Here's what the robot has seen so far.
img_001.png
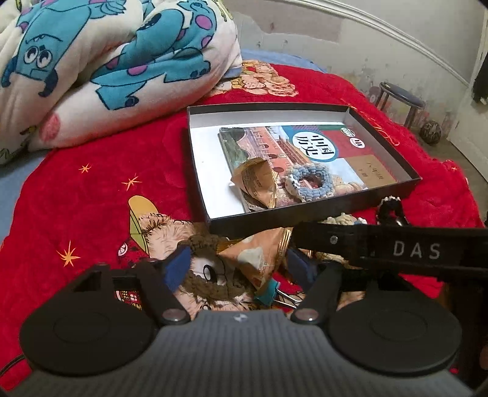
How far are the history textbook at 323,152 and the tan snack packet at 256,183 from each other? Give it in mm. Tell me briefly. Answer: 153 millimeters or so.
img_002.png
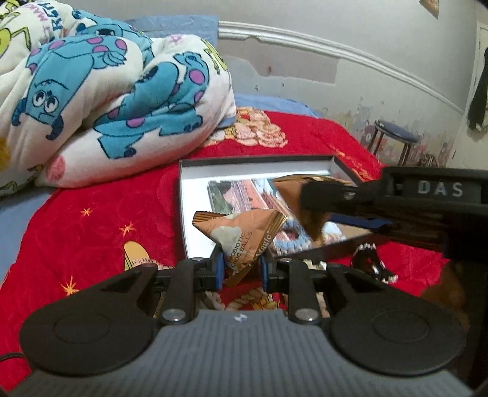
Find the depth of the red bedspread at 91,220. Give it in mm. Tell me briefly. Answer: That's 281 millimeters.
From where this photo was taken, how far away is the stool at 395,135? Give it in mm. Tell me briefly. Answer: 981 millimeters from the camera.
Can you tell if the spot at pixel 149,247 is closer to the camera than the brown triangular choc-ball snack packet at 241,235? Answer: no
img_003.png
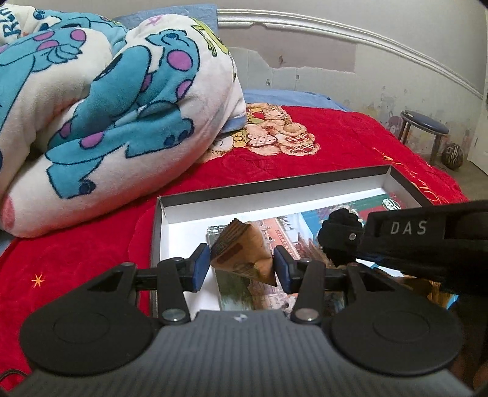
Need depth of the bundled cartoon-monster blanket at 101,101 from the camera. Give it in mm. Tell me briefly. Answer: That's 210 millimeters.
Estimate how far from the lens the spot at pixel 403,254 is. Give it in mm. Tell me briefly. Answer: 76 millimeters from the camera.
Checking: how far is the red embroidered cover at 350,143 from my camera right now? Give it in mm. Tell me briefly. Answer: Approximately 404 millimeters.
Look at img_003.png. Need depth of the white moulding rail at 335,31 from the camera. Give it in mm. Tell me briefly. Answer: Roughly 821 millimeters from the viewpoint.
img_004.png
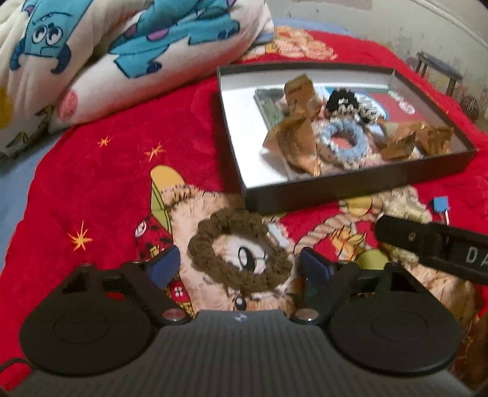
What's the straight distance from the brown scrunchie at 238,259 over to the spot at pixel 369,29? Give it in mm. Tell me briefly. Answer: approx 1360 millimeters
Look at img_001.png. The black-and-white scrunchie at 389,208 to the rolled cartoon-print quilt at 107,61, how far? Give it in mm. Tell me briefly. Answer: About 479 millimeters.
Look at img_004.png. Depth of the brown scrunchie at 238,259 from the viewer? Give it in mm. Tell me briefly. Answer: Roughly 162 millimeters from the viewpoint.
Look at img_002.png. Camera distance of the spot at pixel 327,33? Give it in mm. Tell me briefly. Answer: The spot at pixel 327,33 sits about 959 millimeters away.
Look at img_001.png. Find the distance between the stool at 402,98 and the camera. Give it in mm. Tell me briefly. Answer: I'd estimate 884 millimeters.
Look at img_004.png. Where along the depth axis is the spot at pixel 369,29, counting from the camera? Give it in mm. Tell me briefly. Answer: That's 842 millimeters.
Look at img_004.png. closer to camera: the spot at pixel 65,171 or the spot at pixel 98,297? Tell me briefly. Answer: Pretty sure it's the spot at pixel 98,297.
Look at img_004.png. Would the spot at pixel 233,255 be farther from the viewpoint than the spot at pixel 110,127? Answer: no
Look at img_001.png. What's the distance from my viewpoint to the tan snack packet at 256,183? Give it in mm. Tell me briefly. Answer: That's 232 millimeters.
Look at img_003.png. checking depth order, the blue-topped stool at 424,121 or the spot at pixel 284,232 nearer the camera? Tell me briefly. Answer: The spot at pixel 284,232 is closest.
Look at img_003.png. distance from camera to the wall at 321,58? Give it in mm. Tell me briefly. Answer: It's roughly 901 millimeters from the lens.
